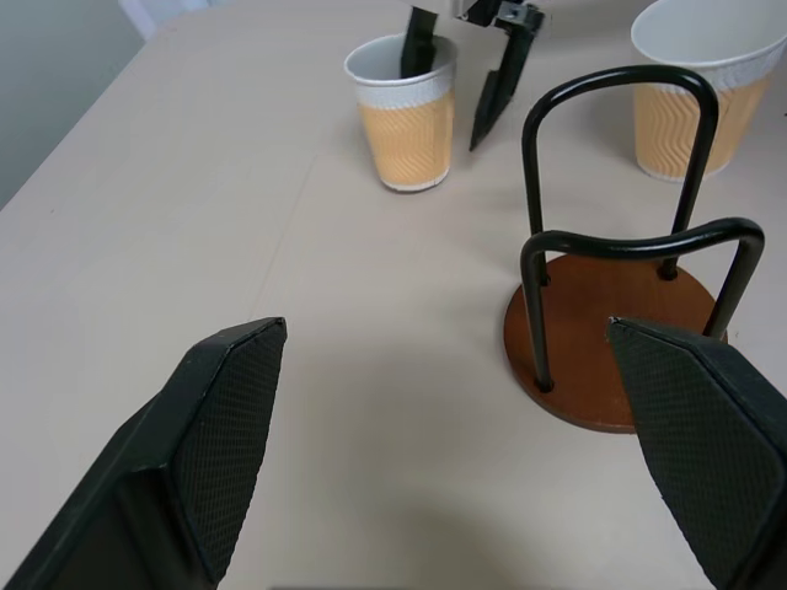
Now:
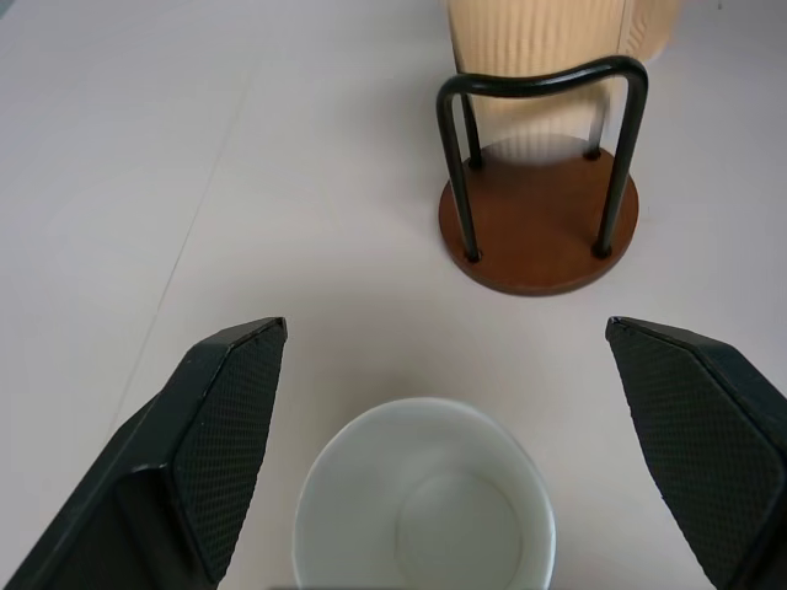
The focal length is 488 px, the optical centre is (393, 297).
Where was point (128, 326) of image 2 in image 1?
hidden
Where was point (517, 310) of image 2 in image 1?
[594, 446]
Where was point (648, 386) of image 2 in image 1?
on the gripper
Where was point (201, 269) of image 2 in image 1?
hidden
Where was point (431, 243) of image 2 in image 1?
[496, 365]
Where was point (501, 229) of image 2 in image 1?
[572, 354]
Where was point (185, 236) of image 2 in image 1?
hidden
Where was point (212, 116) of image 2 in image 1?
[271, 220]
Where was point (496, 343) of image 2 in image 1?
[572, 484]
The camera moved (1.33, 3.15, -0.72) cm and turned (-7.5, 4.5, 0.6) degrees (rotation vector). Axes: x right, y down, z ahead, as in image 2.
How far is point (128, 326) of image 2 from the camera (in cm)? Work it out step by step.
Same point in image 1: hidden, so can't triangulate
Depth ≈ 30.1 cm
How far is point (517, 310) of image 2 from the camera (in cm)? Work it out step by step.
Same point in image 1: (594, 446)
Lens distortion: small
Without the rotation = (594, 446) rotated by (7.5, -4.5, -0.6) degrees = (546, 374)
Disparity in y = 374 − 310 = 64 px
Pixels from centre = 374 − 297 = 77 px
Depth = (focal length × move down − pixels from centre × move ahead) / disparity = (488 × 3.15 − 77 × (-0.72)) / 64 = (1537.2 − (-55.44)) / 64 = 1592.64 / 64 = 24.9 cm
